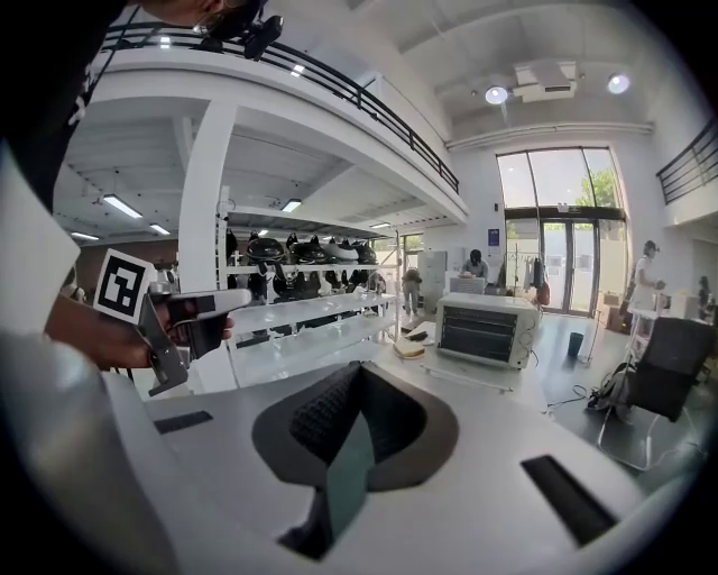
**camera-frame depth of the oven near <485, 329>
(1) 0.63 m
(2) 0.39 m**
(1)

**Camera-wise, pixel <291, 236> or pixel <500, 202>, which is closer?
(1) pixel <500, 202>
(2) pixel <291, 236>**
(2)

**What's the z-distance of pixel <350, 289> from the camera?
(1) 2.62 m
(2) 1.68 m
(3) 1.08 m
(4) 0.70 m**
(1)

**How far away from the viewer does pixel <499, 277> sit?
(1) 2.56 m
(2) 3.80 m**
(2)

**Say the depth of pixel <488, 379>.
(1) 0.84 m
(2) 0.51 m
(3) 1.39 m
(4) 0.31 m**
(2)

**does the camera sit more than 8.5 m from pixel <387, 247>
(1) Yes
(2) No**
(2)

